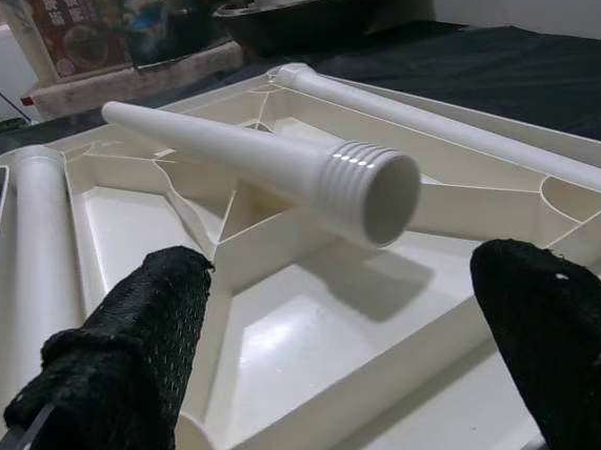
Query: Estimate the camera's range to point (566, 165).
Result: About 22.5 cm from the camera.
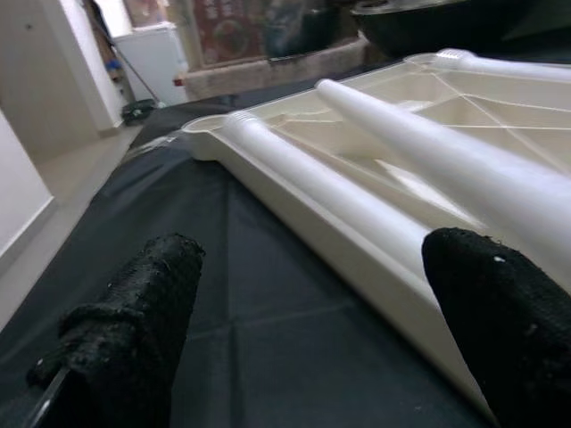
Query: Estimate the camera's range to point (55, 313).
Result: About 22.8 cm from the camera.
